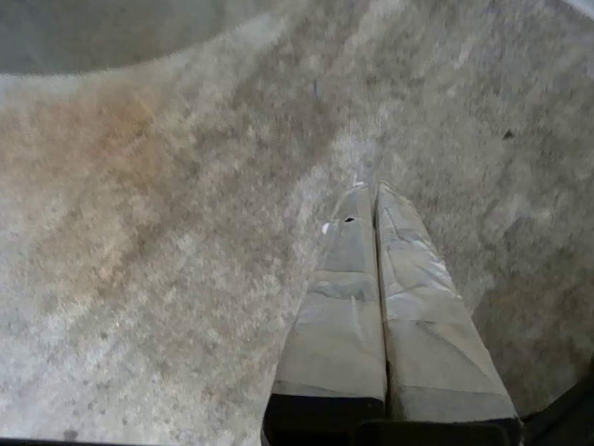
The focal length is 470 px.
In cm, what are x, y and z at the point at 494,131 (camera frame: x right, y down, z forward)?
(24.8, -11.4, 56.5)

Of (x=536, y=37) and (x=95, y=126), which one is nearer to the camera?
(x=536, y=37)

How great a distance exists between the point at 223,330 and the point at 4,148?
1.230ft

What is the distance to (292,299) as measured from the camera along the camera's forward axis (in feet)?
1.910

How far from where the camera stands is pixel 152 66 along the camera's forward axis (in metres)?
0.614

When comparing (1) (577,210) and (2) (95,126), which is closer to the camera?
(1) (577,210)

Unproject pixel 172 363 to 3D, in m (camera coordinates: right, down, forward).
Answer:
(-0.156, 0.178, 0.595)

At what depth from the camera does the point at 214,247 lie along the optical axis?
59.6 cm

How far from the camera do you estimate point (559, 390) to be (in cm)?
54.7

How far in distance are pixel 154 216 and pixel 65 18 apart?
29.0cm

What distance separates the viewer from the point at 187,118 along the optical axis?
0.606 m

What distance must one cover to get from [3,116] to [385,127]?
0.500 meters

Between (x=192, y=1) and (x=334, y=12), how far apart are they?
0.613 feet

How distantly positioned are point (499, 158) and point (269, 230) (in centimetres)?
30.3

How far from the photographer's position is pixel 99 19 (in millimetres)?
624

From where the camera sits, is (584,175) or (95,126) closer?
(584,175)

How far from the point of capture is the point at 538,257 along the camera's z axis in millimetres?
554

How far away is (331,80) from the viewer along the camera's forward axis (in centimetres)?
58.9

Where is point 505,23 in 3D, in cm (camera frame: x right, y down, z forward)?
(26.5, -25.3, 56.8)

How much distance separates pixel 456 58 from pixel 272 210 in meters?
0.302

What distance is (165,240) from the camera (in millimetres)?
602
